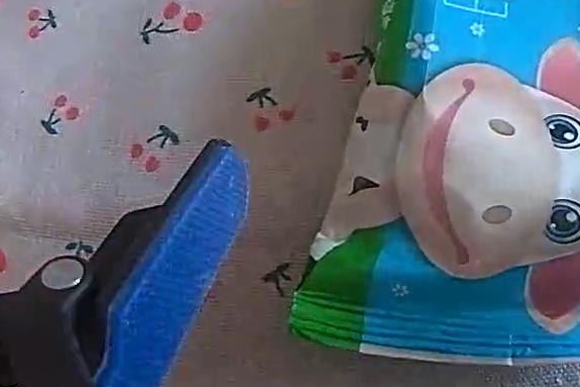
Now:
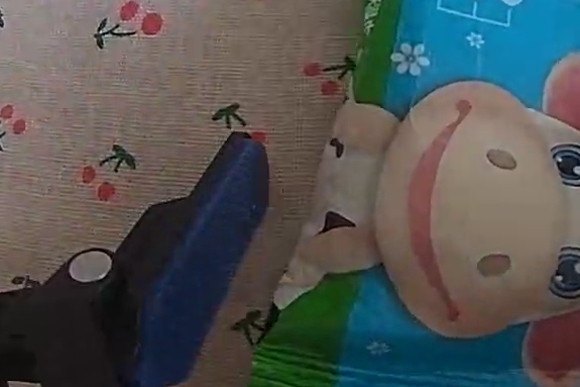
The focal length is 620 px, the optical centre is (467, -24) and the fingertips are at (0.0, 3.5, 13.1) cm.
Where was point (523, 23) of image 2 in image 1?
[518, 14]
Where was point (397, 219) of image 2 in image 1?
[414, 179]
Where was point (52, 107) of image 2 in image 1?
[103, 95]
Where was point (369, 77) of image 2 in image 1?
[387, 63]
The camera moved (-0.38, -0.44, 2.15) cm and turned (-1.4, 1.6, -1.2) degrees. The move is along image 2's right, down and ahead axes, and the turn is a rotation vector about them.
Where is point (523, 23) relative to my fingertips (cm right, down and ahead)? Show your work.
Same point in image 1: (518, 14)
Lens distortion: small
With the camera's turn undone = (518, 14) rotated by (1.4, -1.6, 1.2) degrees = (500, 0)
Parallax in x = 500 − 523 = -23 px
Pixels from centre = 500 − 467 = 33 px
Depth = (focal length × move right − pixels from centre × move ahead) / parallax = (620 × (-0.38) − 33 × 2.15) / (-23) = (-235.6 − 70.95) / (-23) = -306.55 / (-23) = 13.3 cm
Right of the camera = (x − centre x) × depth / focal length = (523 − 467) × 13.3 / 620 = 1.2 cm
Down from the camera = (y − centre y) × depth / focal length = (23 − (-24)) × 13.3 / 620 = 1.0 cm
From the fingertips = (right, down, depth) − fingertips = (1.2, 1.0, 13.3) − (0.0, 3.5, 13.1) = (1.2, -2.5, 0.2) cm
If I closed now, would that point be between the fingertips? no
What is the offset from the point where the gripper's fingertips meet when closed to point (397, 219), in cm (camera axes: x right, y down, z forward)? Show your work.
Same point in image 1: (414, 179)
Lens distortion: too large to triangulate
Estimated depth ≈ 9.8 cm
Right of the camera ≈ -1.2 cm
Down from the camera ≈ 4.1 cm
From the fingertips = (right, down, depth) − fingertips = (-1.2, 4.1, 9.8) − (0.0, 3.5, 13.1) = (-1.2, 0.6, -3.3) cm
If I closed now, would that point be between the fingertips? maybe
